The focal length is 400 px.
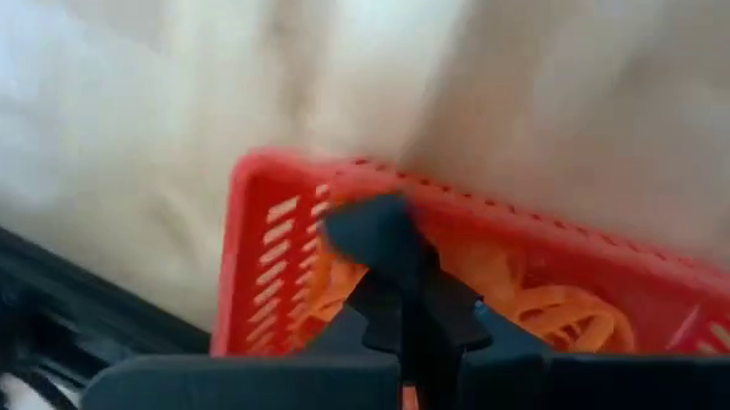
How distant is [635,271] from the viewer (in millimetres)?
121

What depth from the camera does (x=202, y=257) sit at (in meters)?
0.186

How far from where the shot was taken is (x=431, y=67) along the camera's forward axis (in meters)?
0.124

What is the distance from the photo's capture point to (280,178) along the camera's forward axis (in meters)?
0.105

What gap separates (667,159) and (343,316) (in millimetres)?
108

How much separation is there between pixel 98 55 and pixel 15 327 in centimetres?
14.6

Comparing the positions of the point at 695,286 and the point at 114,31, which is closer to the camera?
the point at 695,286

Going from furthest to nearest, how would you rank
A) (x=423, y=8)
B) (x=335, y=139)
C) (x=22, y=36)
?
(x=22, y=36) > (x=335, y=139) > (x=423, y=8)

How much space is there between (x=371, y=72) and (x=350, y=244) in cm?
6.4

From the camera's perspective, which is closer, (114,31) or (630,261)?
(630,261)

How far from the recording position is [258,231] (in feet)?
0.356

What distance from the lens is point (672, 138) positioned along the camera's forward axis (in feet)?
0.373

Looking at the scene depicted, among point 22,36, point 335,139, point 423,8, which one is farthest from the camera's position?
point 22,36

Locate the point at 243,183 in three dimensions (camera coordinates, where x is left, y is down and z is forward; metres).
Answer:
(0.029, -0.005, 0.095)

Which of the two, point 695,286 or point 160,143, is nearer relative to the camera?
point 695,286

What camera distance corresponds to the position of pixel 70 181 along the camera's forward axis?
191mm

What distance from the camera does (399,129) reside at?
5.31 inches

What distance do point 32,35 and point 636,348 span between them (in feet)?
0.845

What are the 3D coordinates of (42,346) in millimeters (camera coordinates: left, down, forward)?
(181, 79, 220)

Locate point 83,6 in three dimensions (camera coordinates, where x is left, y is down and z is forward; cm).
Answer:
(10.8, -7.6, 15.0)

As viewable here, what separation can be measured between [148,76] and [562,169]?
0.505 ft

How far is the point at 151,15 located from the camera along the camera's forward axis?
14.3cm

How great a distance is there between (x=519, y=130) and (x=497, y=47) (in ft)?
0.085
